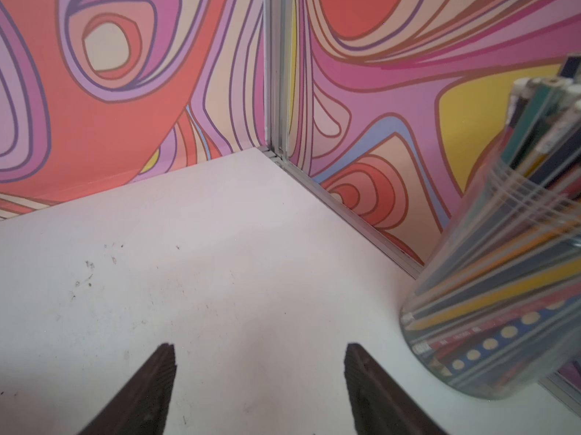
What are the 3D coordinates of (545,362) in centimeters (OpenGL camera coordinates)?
(14.5, -7.8, -16.2)

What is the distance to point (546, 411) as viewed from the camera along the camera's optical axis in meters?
0.193

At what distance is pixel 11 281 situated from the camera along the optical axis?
228 millimetres

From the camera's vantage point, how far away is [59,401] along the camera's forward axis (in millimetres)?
160

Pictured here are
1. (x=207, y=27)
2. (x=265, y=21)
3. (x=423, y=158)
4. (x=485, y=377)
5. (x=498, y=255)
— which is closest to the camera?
(x=498, y=255)

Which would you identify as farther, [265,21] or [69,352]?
[265,21]

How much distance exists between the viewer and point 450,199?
27.9cm

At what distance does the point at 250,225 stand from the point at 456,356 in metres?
0.226

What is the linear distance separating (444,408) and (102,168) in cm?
49.9

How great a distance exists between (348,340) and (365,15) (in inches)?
12.51

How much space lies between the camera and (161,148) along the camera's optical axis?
16.18 inches

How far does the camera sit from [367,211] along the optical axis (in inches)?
15.02

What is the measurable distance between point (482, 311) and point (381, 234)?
209 mm

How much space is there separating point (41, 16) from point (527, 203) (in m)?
0.482

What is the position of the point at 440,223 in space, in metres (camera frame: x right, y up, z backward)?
(0.163, -0.006, -0.297)

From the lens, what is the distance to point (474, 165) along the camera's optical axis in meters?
0.250

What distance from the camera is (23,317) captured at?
7.93 inches

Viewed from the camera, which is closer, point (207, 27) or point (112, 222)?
point (112, 222)

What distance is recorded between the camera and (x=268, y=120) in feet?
1.627

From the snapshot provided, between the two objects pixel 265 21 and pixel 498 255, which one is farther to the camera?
pixel 265 21

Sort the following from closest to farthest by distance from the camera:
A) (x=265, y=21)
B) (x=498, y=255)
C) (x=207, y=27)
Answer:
(x=498, y=255) < (x=207, y=27) < (x=265, y=21)

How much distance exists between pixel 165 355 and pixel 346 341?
0.171 meters

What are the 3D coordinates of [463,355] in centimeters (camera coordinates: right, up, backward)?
(11.4, -8.7, -18.1)
